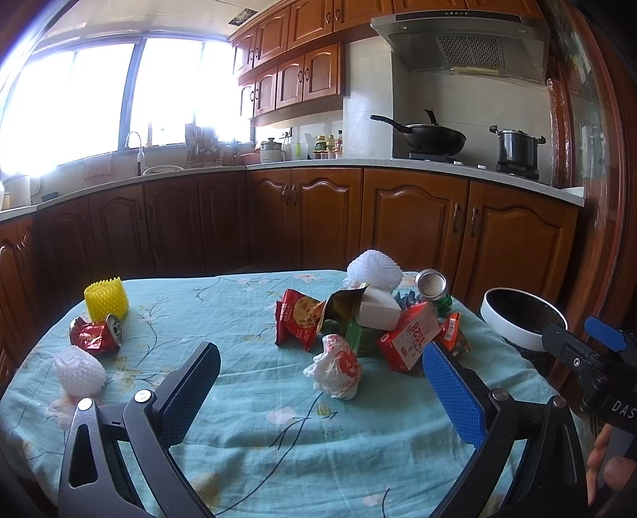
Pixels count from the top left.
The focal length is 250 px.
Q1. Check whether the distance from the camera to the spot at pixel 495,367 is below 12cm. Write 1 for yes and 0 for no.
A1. 0

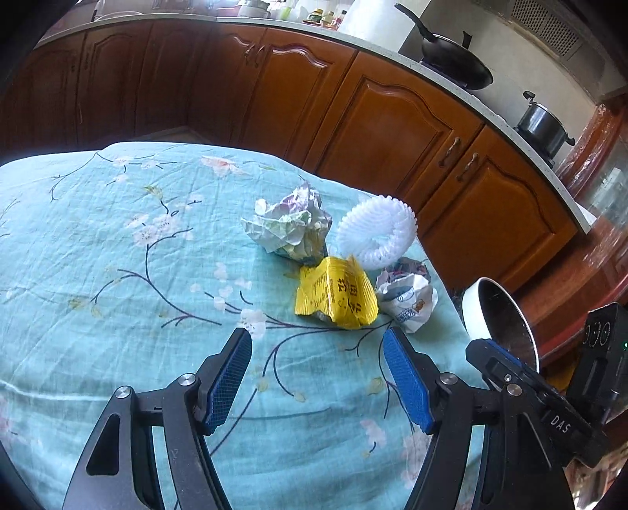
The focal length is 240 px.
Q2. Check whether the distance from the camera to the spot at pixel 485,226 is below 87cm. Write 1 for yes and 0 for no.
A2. 1

